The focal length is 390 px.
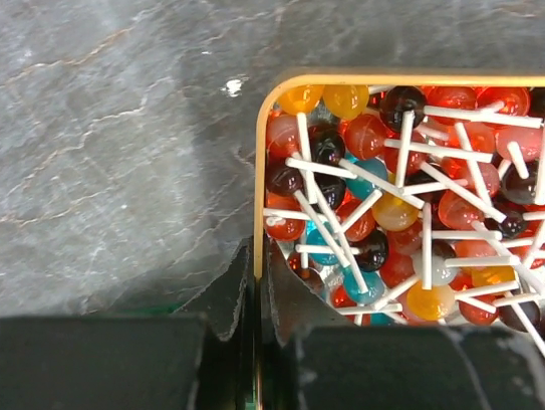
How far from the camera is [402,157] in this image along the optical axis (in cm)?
12.5

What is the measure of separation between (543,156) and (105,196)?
0.500 feet

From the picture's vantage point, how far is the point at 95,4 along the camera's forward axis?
0.125 m

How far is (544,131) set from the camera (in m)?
0.122

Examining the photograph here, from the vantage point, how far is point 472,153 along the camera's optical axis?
0.123 meters

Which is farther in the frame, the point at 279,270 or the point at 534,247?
the point at 534,247

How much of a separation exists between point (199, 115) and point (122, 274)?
0.250 ft

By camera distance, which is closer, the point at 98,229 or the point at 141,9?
the point at 141,9

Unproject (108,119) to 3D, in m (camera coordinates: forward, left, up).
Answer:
(0.140, 0.059, 0.031)

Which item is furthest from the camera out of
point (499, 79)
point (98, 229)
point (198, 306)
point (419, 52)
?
point (98, 229)

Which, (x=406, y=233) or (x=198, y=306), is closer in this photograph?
(x=198, y=306)

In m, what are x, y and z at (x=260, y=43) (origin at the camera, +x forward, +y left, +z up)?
(0.129, 0.004, 0.053)

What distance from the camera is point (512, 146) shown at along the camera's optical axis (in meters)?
0.126

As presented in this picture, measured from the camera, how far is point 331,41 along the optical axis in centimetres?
12.8

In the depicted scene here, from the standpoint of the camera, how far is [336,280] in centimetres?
14.7

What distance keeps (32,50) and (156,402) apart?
14.2 cm

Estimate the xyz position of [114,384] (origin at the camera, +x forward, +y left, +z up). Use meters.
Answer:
(0.031, 0.012, -0.014)

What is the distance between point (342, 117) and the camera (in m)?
0.127

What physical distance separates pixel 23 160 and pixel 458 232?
0.160m

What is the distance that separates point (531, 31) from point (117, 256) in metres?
0.169

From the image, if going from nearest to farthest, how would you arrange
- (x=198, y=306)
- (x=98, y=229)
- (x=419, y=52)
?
1. (x=198, y=306)
2. (x=419, y=52)
3. (x=98, y=229)

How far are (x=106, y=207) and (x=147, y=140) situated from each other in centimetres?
3.3

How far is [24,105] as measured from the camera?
138mm
